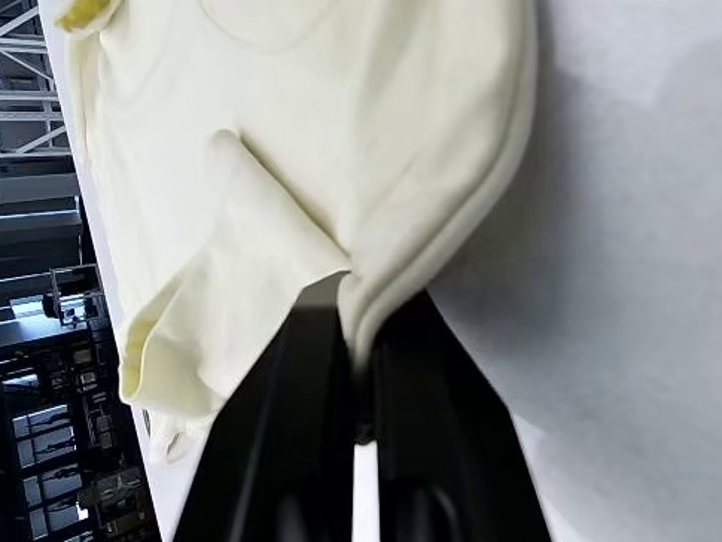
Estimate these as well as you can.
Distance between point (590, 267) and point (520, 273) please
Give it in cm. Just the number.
1.2

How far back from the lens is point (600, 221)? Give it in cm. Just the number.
7.0

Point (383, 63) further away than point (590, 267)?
Yes

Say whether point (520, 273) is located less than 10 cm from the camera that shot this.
Yes

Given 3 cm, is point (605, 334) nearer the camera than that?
No

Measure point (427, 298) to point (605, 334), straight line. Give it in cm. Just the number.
3.0

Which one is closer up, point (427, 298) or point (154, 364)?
point (427, 298)

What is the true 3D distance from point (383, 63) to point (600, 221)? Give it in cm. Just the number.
5.3

